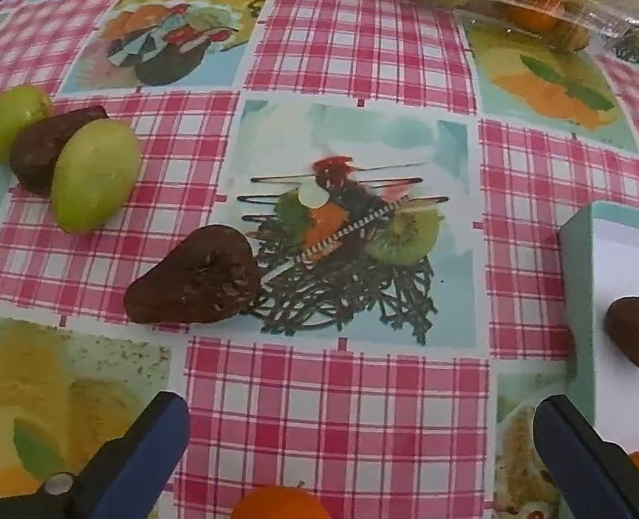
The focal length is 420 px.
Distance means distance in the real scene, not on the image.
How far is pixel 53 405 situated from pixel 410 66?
0.25 metres

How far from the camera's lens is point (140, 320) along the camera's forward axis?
0.488ft

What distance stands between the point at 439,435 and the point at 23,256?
0.686 feet

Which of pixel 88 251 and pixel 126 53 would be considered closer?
pixel 88 251

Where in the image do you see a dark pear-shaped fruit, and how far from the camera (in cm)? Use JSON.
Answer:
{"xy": [195, 278], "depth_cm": 14.0}

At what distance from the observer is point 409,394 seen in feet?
0.50

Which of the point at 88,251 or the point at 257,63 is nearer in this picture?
the point at 88,251

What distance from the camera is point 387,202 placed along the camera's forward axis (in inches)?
7.26

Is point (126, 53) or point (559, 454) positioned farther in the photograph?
point (126, 53)

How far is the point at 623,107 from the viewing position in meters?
0.22

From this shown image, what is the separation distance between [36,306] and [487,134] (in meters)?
0.24

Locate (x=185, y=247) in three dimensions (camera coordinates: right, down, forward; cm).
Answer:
(-4.8, -0.4, 14.3)

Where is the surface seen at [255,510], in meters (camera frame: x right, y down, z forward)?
(-0.022, 0.078, 0.113)

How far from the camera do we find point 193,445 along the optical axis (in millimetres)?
144

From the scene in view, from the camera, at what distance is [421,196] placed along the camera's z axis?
0.611 feet

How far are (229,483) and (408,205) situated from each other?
0.460 ft

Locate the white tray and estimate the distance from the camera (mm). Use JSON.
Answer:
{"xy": [577, 285], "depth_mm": 153}

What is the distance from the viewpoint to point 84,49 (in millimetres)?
218

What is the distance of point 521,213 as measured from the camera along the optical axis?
0.611 feet
